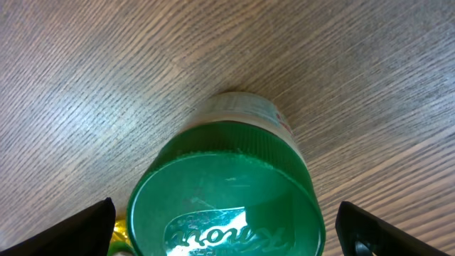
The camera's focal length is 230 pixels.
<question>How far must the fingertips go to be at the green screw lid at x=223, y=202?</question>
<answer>I'd put it at 2.6 centimeters.</answer>
